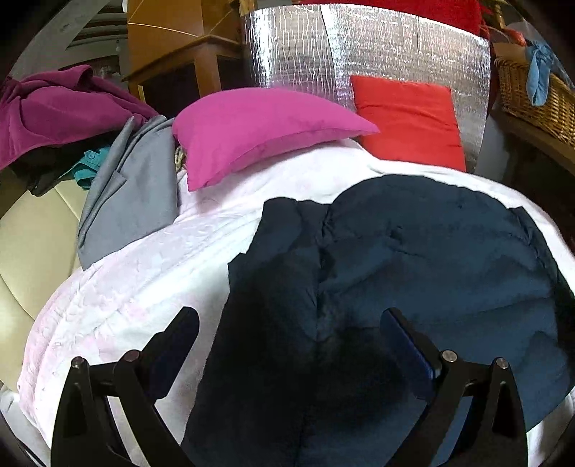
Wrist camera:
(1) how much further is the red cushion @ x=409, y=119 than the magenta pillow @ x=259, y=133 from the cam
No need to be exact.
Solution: roughly 0.23 meters
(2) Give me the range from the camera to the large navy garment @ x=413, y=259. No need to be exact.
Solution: roughly 0.17 meters
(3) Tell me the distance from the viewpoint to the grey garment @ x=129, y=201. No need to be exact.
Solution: roughly 0.38 meters
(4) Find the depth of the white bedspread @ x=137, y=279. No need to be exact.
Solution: roughly 0.29 meters
